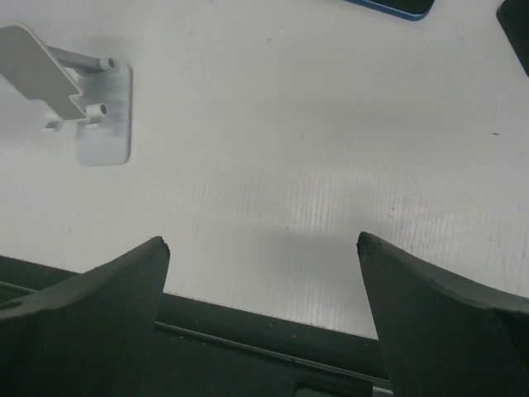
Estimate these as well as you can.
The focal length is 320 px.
<question>Advance the TCP 100 mm along its approach direction: would it remain short of the white holder at (100,130)?</question>
<answer>Yes</answer>
<question>Forward gap along the approach axis between gripper tips and the phone at (511,24)? Answer in millimetres.</question>
<answer>Close to 186 mm.</answer>
<question>left or right to line up w/ the phone at (511,24)?</question>
<answer>For the phone at (511,24), it's right.</answer>
<question>Is the white holder at (100,130) found on the right side of the jaws from the camera's view?</question>
<answer>No</answer>
